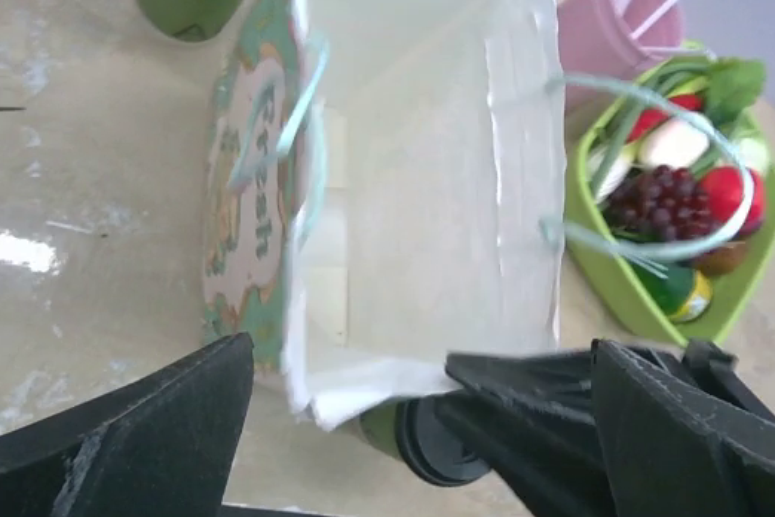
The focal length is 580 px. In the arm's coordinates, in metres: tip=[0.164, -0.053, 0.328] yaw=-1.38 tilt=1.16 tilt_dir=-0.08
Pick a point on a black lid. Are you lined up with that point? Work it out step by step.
Black lid: at (434, 453)
Going straight down, the gripper lands at: (202, 385)
Gap right in the image ≈ 0.127 m
Gap up in the image ≈ -0.044 m
Image right, in the arm's axes = (cos(yaw), sin(yaw)) = (cos(-1.38), sin(-1.38)) = (0.190, -0.982)
Image up, in the arm's axes = (-sin(yaw), cos(yaw)) = (0.982, 0.190)
Move = gap right · image right + gap up · image up = 0.127 · (0.190, -0.982) + (-0.044) · (0.982, 0.190) = (-0.019, -0.133) m
Goal = tip + move = (0.164, -0.053) + (-0.019, -0.133) = (0.145, -0.186) m
Length of the move = √((-0.019)² + (-0.133)²) = 0.134 m
Lined up (within 0.02 m)? 0.134 ≥ 0.02, so no
